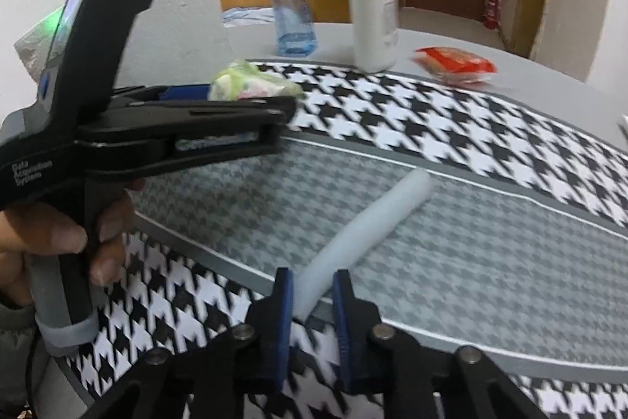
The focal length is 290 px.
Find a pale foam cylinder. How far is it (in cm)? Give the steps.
Location: (377, 221)
Endpoints: (344, 227), (368, 251)
Span in pixels = sqrt((368 - 344)^2 + (251 - 227)^2) = 34 px
True span: about 1.8 cm
Distance = focal length * true span / span in pixels = 290 * 1.8 / 34 = 15.4 cm
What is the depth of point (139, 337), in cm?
13.0
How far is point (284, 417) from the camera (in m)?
0.102
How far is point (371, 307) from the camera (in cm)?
9.7
